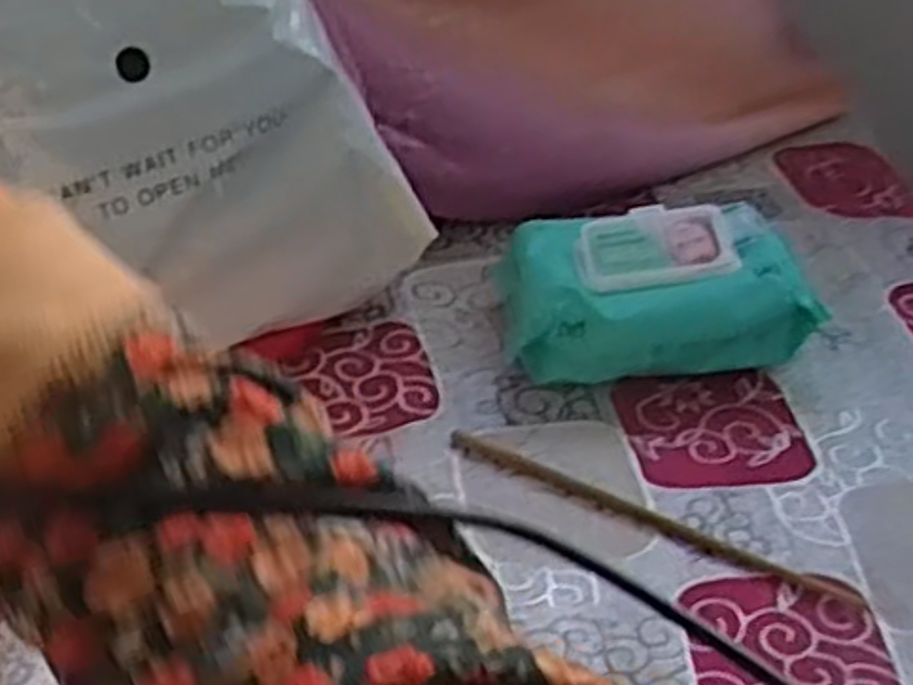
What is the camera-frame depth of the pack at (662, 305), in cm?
75.2
